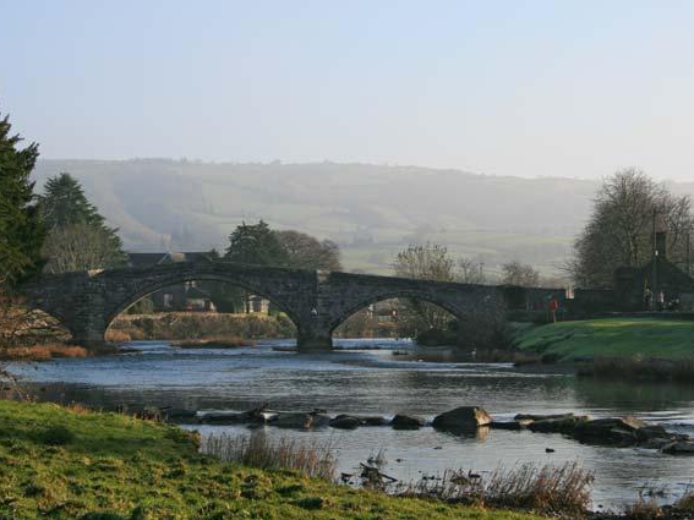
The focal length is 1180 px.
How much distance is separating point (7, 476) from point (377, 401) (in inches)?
959

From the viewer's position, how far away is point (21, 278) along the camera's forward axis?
2338 inches

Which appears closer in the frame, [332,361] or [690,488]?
[690,488]

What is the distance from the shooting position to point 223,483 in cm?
1881

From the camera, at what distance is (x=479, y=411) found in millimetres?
33031

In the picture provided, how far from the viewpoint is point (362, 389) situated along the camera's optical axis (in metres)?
47.0

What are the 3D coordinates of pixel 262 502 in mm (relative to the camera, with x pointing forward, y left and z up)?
(16961, 1213, -3481)

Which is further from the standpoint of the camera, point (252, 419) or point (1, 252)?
point (1, 252)

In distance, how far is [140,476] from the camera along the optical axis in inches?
753

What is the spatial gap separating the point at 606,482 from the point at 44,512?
1160cm

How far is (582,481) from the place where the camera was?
21542 mm

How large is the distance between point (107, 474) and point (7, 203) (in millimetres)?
33553

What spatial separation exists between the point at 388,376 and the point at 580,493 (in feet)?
117

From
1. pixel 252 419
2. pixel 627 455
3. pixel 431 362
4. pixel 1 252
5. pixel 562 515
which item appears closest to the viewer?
pixel 562 515

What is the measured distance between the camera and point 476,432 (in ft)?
103

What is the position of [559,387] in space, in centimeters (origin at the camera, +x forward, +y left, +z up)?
(4648, -840, -502)

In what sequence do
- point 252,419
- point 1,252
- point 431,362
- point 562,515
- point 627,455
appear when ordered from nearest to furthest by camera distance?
point 562,515 → point 627,455 → point 252,419 → point 1,252 → point 431,362

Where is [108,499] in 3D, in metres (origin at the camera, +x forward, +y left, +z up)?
(16.55, 3.34, -3.36)

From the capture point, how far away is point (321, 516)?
16.1 meters

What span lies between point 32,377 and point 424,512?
128 ft

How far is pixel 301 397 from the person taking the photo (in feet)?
142

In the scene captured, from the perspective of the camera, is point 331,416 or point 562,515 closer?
point 562,515

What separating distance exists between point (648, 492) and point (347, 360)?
51012mm
